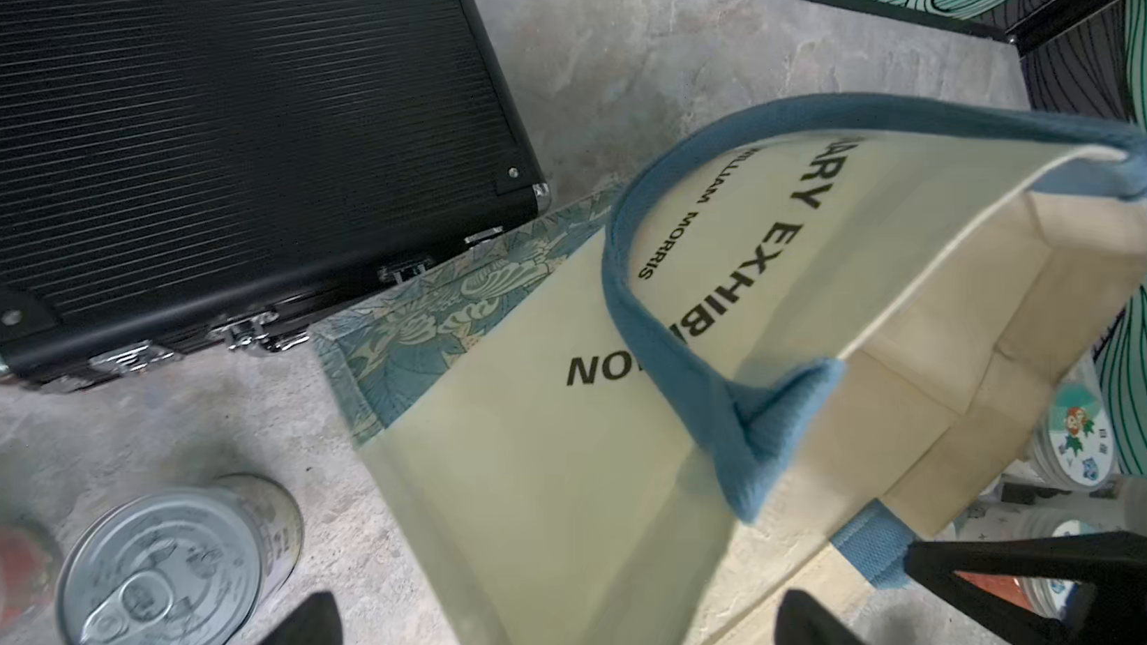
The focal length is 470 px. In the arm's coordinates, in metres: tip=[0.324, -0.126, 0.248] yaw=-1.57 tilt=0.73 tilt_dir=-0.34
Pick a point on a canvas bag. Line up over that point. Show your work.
Canvas bag: pixel (558, 497)
Where the gripper would land: (511, 556)
Offset right in the picture: about 0.014 m
Offset up in the picture: about 0.016 m
Picture right, in the arm's axes = (cos(yaw), sin(yaw)) = (cos(-1.57), sin(-1.57)) = (0.001, -1.000)
Picture up, in the arm's axes = (-sin(yaw), cos(yaw)) = (1.000, 0.001)
Move = offset right * picture right + offset up * picture up = 0.014 * (0.001, -1.000) + 0.016 * (1.000, 0.001) = (0.016, -0.014) m
Target = tip + move = (0.324, -0.126) + (0.016, -0.014) = (0.340, -0.140) m
Distance to move = sqrt(0.016^2 + (-0.014)^2) = 0.021 m
Already lined up (within 0.02 m)? 0.021 >= 0.02, so no
